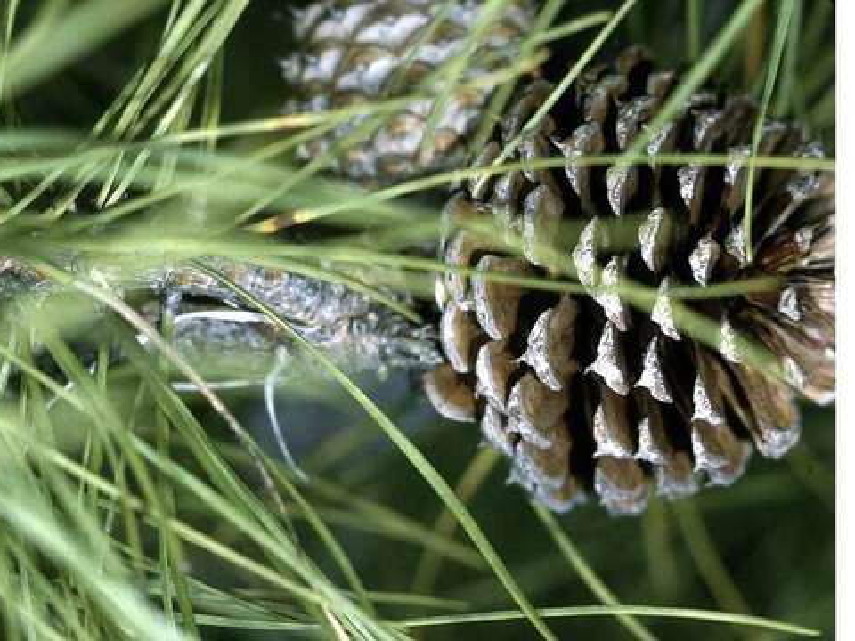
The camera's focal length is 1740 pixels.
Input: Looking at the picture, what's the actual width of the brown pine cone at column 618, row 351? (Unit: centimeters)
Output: 7.8cm
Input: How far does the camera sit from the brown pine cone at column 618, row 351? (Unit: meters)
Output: 0.305m
